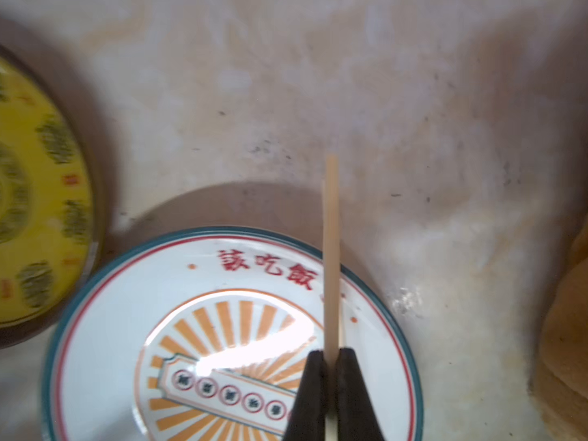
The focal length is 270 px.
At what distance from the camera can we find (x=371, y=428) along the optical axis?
0.063 meters

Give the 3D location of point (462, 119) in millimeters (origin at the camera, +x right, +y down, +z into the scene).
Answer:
(94, -52, 140)

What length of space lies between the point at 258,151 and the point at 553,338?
179 mm

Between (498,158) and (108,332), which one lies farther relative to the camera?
(108,332)

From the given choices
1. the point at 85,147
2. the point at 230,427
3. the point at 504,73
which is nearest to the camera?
the point at 504,73

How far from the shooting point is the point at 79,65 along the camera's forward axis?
0.526 feet

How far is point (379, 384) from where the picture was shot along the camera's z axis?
0.488 feet

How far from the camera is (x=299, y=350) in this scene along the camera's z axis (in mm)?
165

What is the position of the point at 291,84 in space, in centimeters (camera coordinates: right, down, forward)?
(0.0, -6.9, 14.9)

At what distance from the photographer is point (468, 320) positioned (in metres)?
0.154

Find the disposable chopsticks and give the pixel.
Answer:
(331, 253)

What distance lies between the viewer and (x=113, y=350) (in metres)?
0.174

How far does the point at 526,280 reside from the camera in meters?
0.146

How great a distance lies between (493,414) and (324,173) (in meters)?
0.182

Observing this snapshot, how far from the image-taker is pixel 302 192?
15.6 cm

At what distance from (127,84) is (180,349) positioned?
0.142m

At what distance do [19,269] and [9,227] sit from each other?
0.023m

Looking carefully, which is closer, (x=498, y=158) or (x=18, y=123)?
(x=498, y=158)
